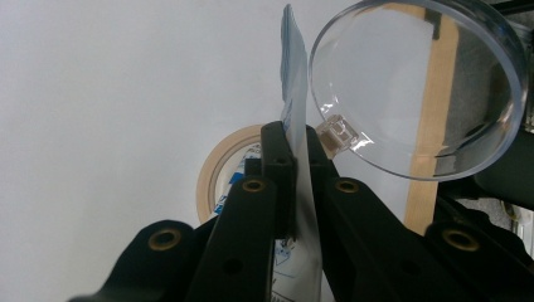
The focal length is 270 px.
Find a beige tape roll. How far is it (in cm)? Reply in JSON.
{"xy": [243, 137], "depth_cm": 15.1}
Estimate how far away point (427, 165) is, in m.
0.120
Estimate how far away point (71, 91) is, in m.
0.231
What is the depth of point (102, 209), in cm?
21.9
